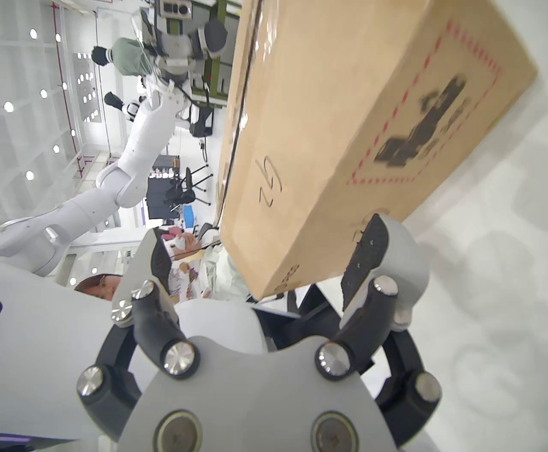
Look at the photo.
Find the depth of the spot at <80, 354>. Maybe 27.7 cm.
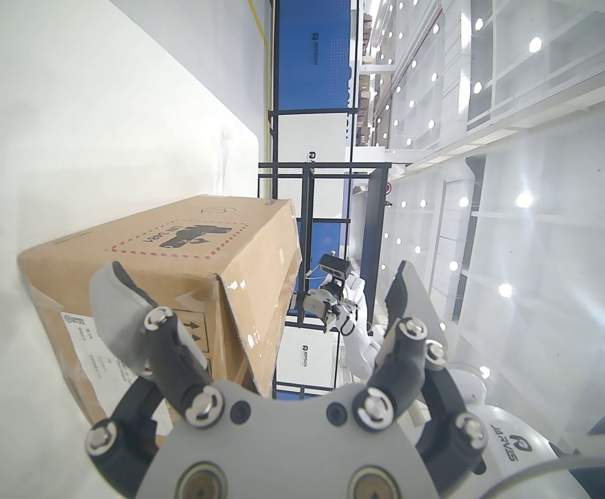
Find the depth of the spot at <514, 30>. Maybe 271.3 cm.
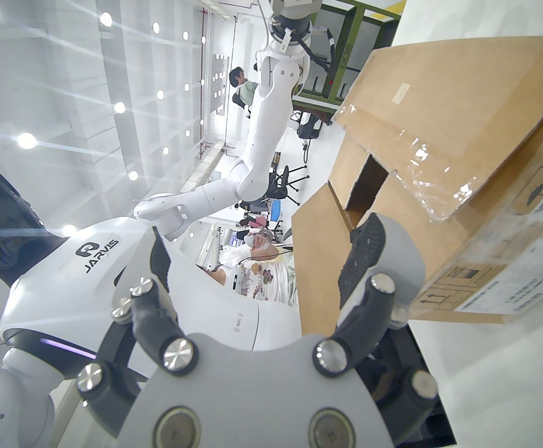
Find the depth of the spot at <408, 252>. Maybe 7.7 cm.
